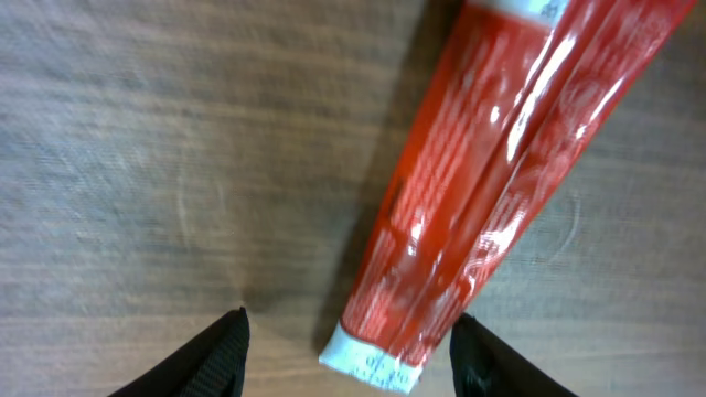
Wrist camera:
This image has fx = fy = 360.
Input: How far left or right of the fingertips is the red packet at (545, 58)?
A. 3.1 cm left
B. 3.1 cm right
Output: B
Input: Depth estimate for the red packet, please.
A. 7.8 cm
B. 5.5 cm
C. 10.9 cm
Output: B
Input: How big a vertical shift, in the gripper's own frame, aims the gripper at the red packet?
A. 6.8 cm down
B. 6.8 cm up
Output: B
